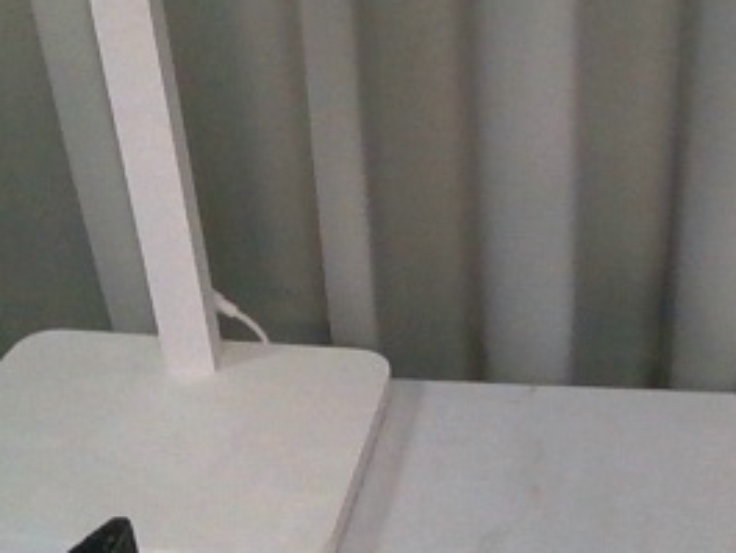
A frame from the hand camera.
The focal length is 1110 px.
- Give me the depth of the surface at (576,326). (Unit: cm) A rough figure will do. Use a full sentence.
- The surface at (576,326) appears at a camera distance of 63 cm.
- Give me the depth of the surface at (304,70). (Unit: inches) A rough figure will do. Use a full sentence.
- The estimated depth of the surface at (304,70) from the camera is 23 in.
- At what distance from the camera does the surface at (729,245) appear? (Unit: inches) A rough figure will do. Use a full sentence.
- Looking through the camera, the surface at (729,245) is about 22 in away.
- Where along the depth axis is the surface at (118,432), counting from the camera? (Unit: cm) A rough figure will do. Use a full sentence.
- The surface at (118,432) lies at roughly 55 cm from the camera.
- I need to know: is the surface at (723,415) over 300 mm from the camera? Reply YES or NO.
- YES
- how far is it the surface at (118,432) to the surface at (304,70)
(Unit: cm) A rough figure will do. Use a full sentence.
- Measured point to point, the surface at (118,432) and the surface at (304,70) are 21 cm apart.
